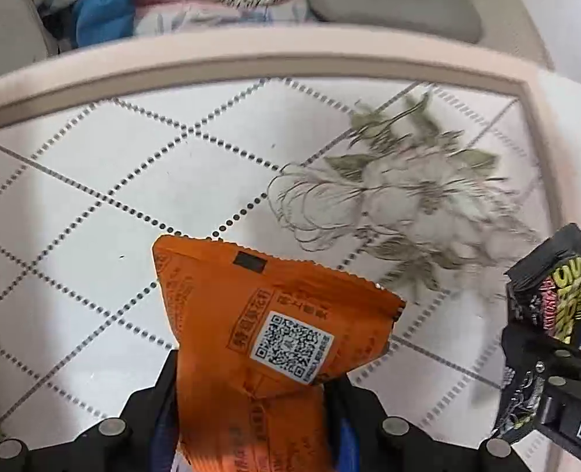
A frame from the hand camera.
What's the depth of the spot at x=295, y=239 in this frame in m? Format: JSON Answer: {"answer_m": 0.192}
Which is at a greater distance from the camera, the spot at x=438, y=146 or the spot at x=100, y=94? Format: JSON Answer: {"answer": "spot at x=438, y=146"}
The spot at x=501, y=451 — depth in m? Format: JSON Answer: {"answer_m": 0.062}
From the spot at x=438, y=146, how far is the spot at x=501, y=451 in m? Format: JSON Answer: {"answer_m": 0.195}
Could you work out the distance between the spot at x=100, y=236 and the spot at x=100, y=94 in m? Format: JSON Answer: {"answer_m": 0.091}
